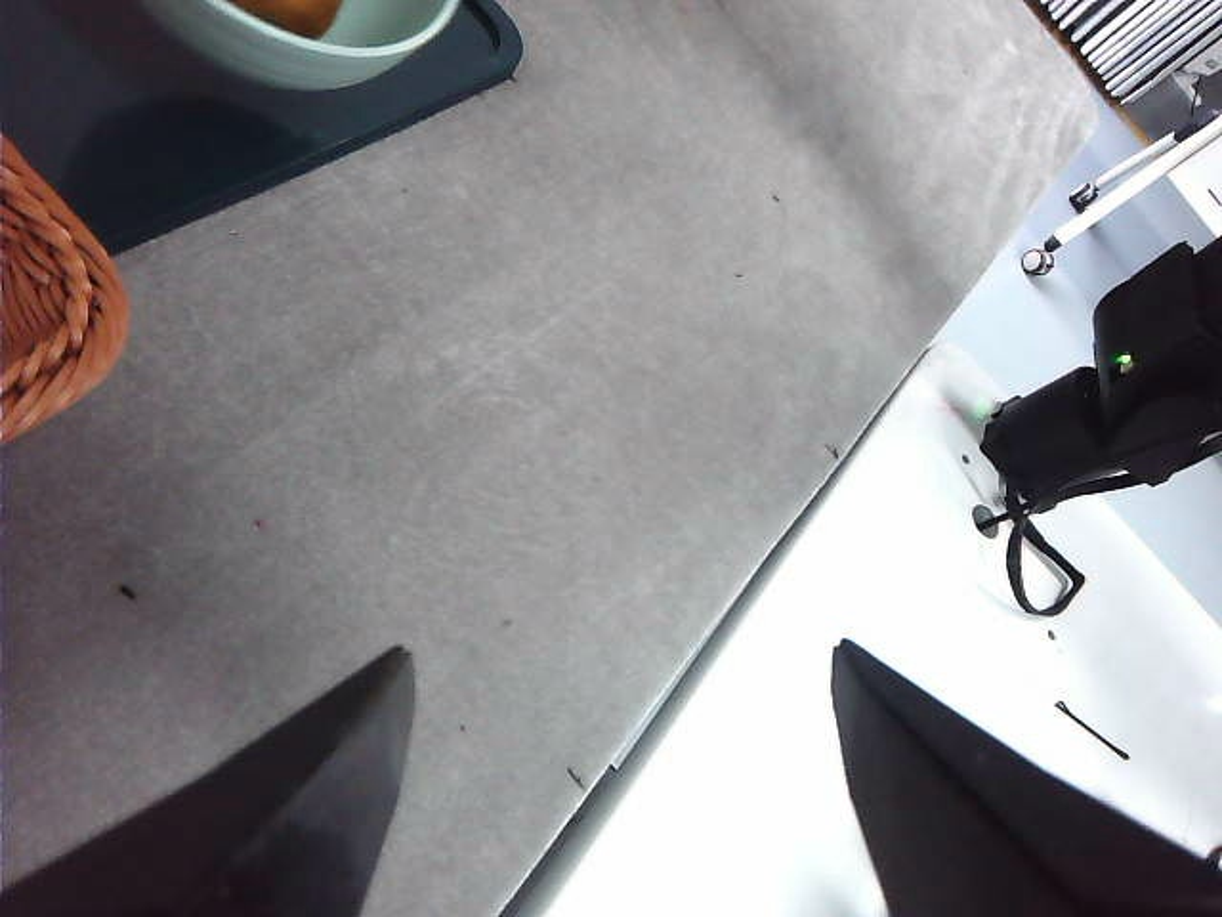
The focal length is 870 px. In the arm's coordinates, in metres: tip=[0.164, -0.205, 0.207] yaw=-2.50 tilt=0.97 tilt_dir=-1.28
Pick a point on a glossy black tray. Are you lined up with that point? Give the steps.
Glossy black tray: at (146, 134)
Spot straight below the gripper: (357, 831)
Error right in the picture ≈ -0.116 m
Error up in the picture ≈ 0.226 m
Picture right, in the arm's axes = (cos(yaw), sin(yaw)) = (cos(-2.50), sin(-2.50)) = (-0.801, -0.598)
Picture up, in the arm's axes = (-sin(yaw), cos(yaw)) = (0.598, -0.801)
Move = error right × picture right + error up × picture up = -0.116 × (-0.801, -0.598) + 0.226 × (0.598, -0.801) = (0.228, -0.112) m
Goal = tip + move = (0.164, -0.205) + (0.228, -0.112) = (0.392, -0.317) m
Length of the move = √(0.228² + (-0.112)²) = 0.254 m
Lined up (within 0.02 m)? 0.254 ≥ 0.02, so no
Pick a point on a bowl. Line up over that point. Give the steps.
Bowl: at (308, 62)
Spot straight below the gripper: (357, 831)
Error right in the picture ≈ -0.067 m
Error up in the picture ≈ 0.211 m
Picture right, in the arm's axes = (cos(yaw), sin(yaw)) = (cos(-2.50), sin(-2.50)) = (-0.801, -0.598)
Picture up, in the arm's axes = (-sin(yaw), cos(yaw)) = (0.598, -0.801)
Move = error right × picture right + error up × picture up = -0.067 × (-0.801, -0.598) + 0.211 × (0.598, -0.801) = (0.180, -0.129) m
Goal = tip + move = (0.164, -0.205) + (0.180, -0.129) = (0.344, -0.334) m
Length of the move = √(0.180² + (-0.129)²) = 0.221 m
Lined up already (within 0.02 m)? 0.221 ≥ 0.02, so no
